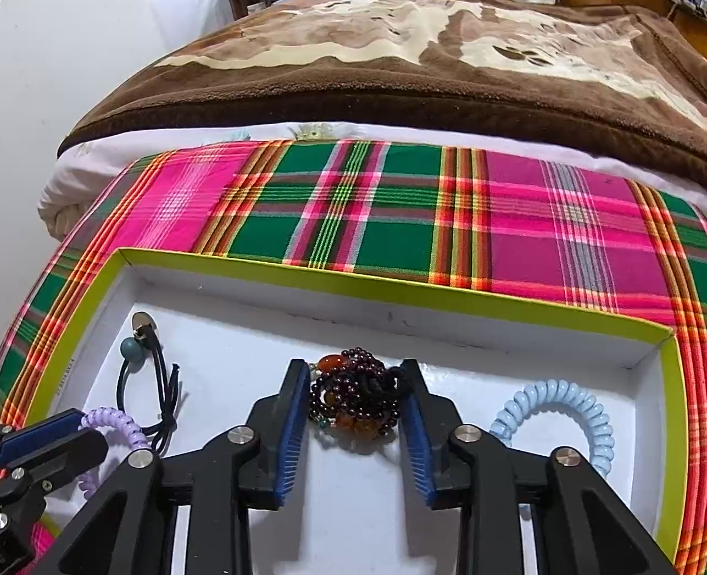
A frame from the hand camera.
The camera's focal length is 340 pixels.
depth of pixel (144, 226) approx. 8.6 in
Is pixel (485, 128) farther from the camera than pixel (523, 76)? no
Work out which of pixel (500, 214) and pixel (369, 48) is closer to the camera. pixel (500, 214)
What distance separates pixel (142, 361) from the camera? approx. 5.9 in
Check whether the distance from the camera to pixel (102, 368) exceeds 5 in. yes
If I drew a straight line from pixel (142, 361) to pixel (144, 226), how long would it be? approx. 4.7 in
